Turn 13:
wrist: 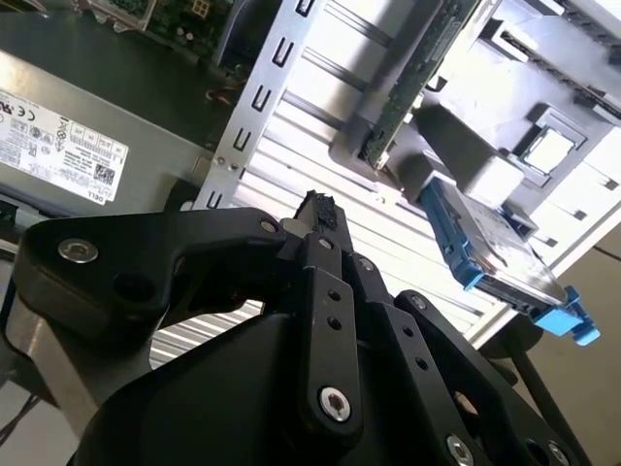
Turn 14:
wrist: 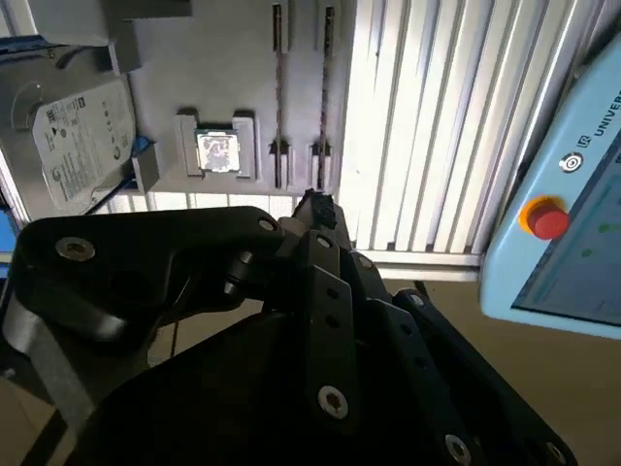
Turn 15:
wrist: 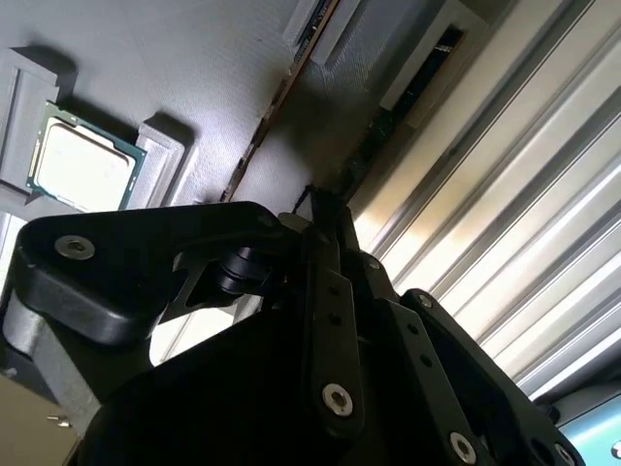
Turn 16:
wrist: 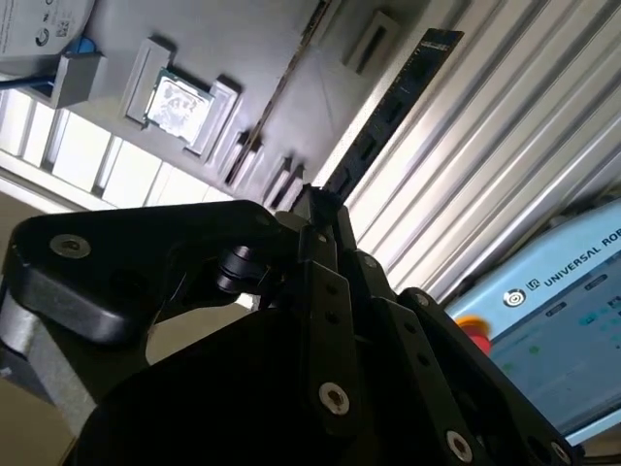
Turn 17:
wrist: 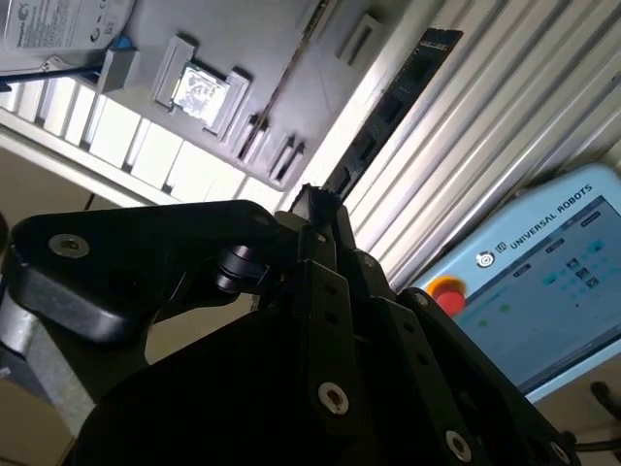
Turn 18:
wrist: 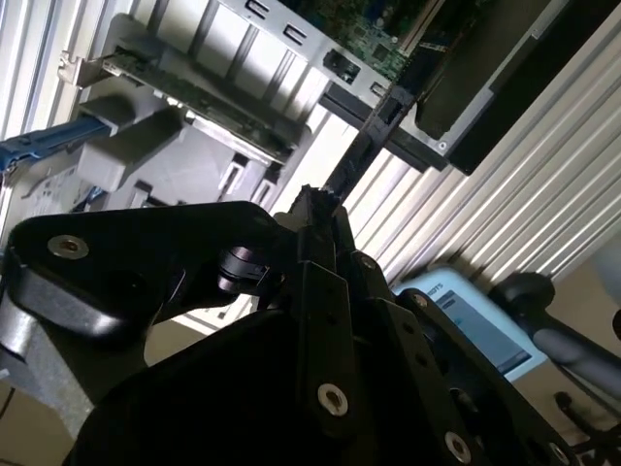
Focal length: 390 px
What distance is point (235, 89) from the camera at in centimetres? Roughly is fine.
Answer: The depth is 37 cm.
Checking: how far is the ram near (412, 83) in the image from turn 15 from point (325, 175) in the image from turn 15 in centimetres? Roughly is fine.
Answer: Estimated: 5 cm.
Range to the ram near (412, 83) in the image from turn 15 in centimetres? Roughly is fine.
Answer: That's 12 cm.
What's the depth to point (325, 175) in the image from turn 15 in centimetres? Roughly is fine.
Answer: Maybe 16 cm.
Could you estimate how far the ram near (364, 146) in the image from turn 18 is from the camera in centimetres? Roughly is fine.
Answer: 15 cm or so.
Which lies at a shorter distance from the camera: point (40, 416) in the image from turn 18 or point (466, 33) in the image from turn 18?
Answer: The nearer one is point (466, 33) in the image from turn 18.
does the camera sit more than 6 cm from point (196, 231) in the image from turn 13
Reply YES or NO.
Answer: YES
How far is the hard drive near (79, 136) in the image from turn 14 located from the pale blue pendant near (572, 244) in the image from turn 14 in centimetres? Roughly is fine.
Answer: Roughly 41 cm.
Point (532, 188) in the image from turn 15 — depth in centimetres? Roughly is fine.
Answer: It's 16 cm away.
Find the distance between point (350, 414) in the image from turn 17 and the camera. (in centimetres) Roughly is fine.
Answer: It's 6 cm away.
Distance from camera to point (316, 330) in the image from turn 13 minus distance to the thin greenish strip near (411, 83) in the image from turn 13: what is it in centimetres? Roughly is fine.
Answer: That's about -20 cm.
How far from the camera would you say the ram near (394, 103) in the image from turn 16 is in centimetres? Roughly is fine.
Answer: I'd say 15 cm.
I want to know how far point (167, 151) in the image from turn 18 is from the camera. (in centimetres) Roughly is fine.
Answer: Depth: 39 cm.
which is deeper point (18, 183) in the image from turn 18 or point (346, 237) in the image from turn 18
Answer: That would be point (18, 183) in the image from turn 18.
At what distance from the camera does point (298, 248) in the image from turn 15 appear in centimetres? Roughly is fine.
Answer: Maybe 11 cm.
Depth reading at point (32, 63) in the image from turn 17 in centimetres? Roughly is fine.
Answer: Somewhere near 21 cm.
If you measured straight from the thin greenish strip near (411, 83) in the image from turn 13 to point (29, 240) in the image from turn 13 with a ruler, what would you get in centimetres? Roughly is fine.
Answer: Estimated: 27 cm.
